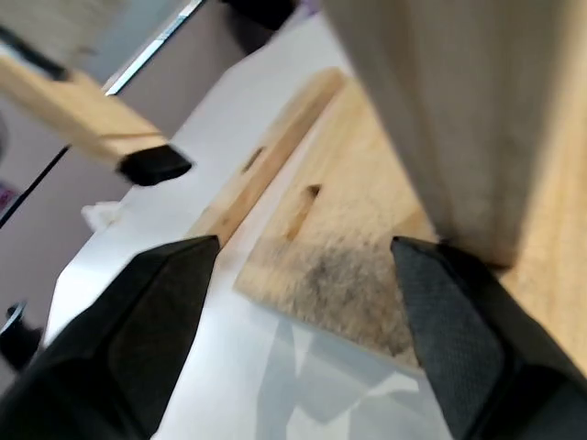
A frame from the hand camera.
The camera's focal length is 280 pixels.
Find the distance between pixel (x=561, y=295) and the camera. Approx. 74 mm
Report the depth difference of pixel (x=359, y=334) with respect to pixel (x=451, y=23). Approx. 63 mm
I need to know: is pixel (x=363, y=271) nearer the camera than pixel (x=183, y=274) is? No
What distance is pixel (x=286, y=229) from the camera at? Approx. 160 mm
